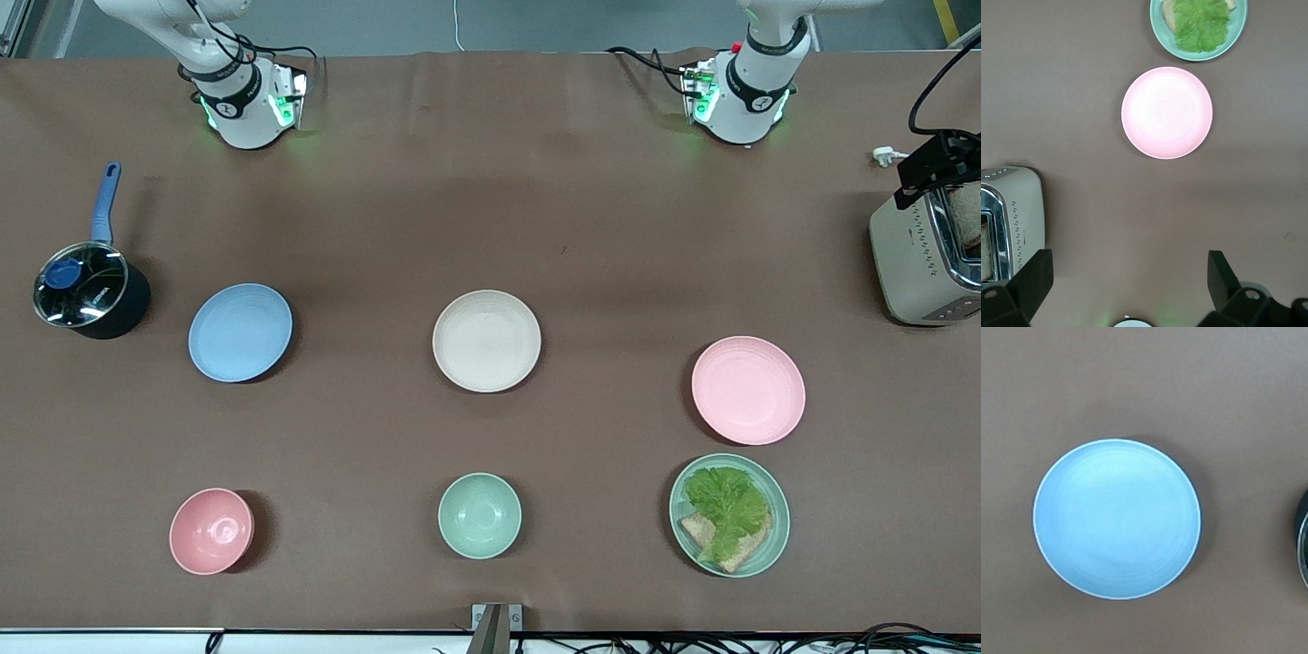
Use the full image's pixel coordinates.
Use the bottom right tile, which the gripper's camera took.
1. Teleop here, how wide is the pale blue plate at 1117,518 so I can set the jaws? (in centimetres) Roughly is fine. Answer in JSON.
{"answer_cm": 20}
